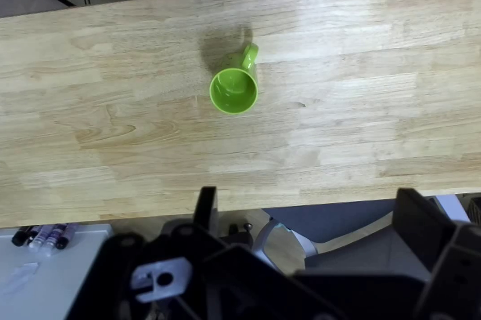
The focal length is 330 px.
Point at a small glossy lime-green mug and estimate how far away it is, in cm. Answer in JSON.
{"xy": [233, 84], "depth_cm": 66.1}
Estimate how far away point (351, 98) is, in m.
0.679
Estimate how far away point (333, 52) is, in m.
0.628
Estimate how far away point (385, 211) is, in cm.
114.9
